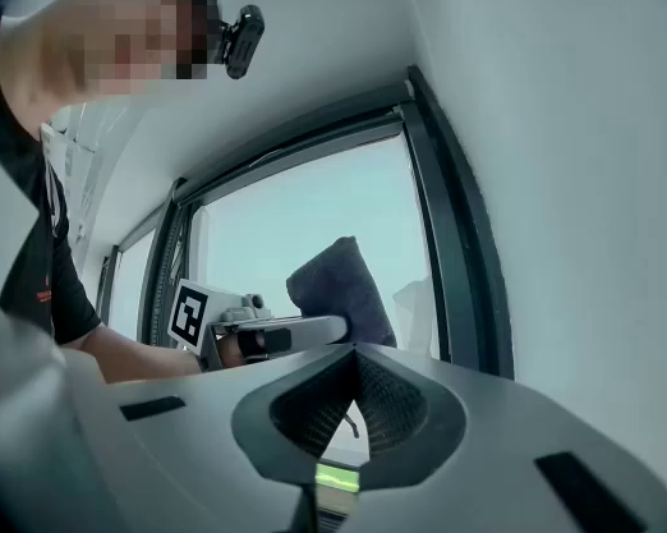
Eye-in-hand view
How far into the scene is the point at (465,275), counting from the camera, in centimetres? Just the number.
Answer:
19.1
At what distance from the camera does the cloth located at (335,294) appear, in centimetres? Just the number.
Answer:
17.2
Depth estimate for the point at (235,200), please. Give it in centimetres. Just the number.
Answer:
63.4
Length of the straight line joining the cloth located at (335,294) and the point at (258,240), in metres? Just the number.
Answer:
0.450
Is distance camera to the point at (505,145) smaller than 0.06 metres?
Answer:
No
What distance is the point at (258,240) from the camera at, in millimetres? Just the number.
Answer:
551
